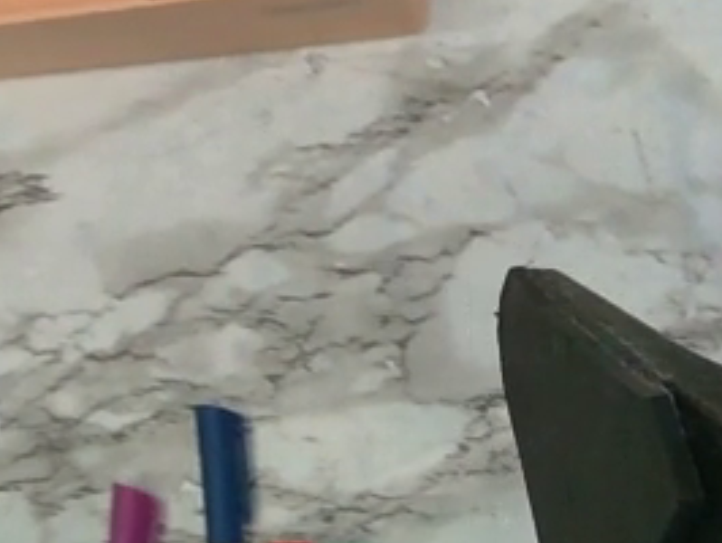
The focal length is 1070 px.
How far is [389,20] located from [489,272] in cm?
8.6

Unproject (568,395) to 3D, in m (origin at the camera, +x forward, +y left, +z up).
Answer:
(0.124, -0.023, -0.013)

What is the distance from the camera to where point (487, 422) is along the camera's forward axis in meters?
0.316

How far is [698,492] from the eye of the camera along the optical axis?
9.1 cm

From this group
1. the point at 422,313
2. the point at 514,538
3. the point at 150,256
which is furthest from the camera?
the point at 150,256

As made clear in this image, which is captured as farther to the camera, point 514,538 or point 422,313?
point 422,313

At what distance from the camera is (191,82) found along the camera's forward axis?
0.366m

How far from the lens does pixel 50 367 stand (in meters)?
0.355

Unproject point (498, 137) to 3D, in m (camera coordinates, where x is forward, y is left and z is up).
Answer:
(0.334, -0.042, 0.042)

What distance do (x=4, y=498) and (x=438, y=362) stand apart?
14.9 cm

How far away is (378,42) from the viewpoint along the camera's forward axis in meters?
0.352

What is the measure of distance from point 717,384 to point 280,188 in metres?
0.254

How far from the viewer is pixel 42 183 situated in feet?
1.222

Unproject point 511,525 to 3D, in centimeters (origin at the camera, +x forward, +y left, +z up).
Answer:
(30.8, -4.1, -6.9)

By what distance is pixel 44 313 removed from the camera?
0.360 meters

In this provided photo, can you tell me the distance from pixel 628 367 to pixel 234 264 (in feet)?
0.815

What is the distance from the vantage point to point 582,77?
33.2cm

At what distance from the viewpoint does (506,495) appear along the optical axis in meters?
0.310

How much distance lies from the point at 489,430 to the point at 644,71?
11.7cm

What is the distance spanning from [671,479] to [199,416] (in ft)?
0.806

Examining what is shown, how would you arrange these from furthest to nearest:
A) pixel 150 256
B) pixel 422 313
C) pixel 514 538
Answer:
pixel 150 256 → pixel 422 313 → pixel 514 538

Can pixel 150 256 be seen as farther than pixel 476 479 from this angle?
Yes

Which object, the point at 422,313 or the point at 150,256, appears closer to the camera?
the point at 422,313
